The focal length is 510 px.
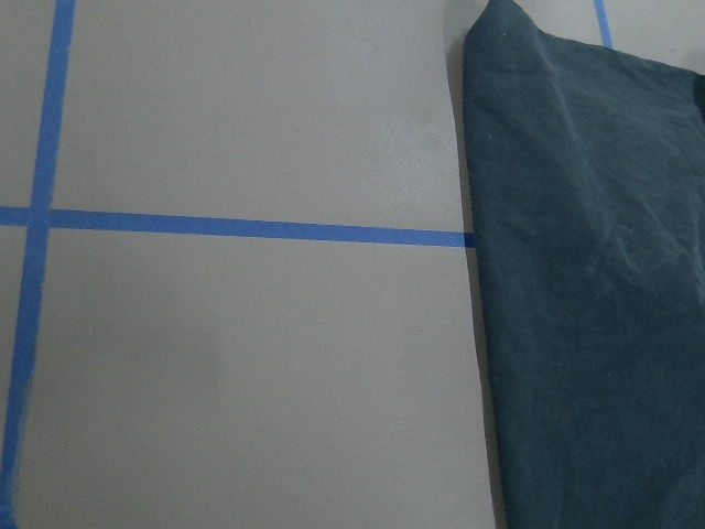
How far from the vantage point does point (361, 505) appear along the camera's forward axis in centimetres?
27.1

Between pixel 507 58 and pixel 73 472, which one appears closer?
pixel 73 472

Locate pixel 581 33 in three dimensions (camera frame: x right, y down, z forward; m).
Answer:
(0.186, -0.191, 0.417)

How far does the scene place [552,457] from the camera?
30.3cm

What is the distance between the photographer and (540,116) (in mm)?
357

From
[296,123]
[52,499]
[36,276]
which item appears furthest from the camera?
[296,123]

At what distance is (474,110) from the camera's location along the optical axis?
0.351m

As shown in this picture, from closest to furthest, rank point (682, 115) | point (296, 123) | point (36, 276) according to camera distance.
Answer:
point (36, 276)
point (296, 123)
point (682, 115)

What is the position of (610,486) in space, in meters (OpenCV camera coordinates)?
(0.158, 0.134, 0.312)

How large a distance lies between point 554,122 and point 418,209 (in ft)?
0.399

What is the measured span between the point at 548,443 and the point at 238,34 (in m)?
0.313

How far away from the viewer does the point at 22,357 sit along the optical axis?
0.241 m

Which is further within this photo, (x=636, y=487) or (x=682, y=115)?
(x=682, y=115)

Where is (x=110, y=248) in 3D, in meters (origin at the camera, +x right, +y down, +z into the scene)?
(-0.126, -0.010, 0.266)

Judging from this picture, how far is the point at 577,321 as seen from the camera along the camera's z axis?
0.330 metres

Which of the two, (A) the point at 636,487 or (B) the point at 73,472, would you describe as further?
(A) the point at 636,487

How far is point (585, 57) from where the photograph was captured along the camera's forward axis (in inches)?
15.97

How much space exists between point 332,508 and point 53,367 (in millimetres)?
155

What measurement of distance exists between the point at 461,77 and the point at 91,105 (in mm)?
241

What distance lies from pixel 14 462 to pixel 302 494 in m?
0.134

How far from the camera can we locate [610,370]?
1.085ft

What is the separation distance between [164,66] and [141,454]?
215 millimetres

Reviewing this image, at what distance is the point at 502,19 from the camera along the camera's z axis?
0.361 metres
